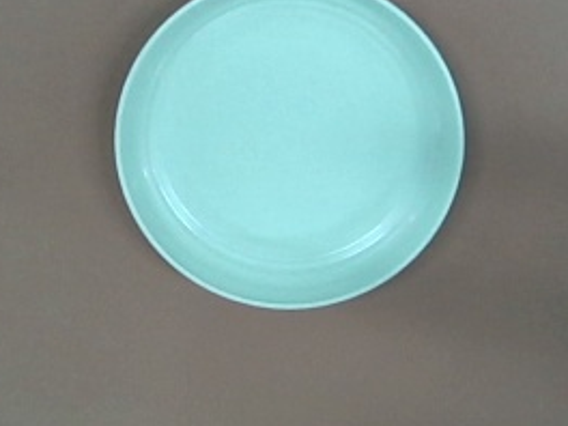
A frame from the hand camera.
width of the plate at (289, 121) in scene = 203 mm
